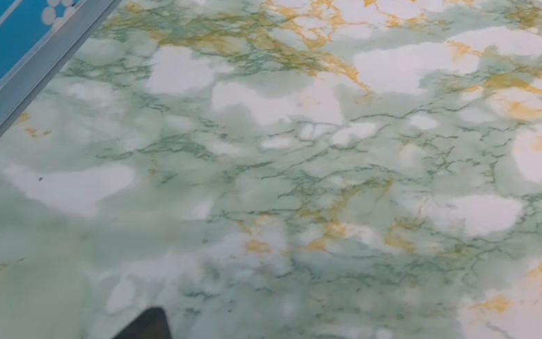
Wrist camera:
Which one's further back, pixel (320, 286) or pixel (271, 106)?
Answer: pixel (271, 106)
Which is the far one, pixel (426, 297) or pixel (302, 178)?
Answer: pixel (302, 178)
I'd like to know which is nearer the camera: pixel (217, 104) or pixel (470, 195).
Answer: pixel (470, 195)
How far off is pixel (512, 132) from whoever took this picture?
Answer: about 27.7 centimeters
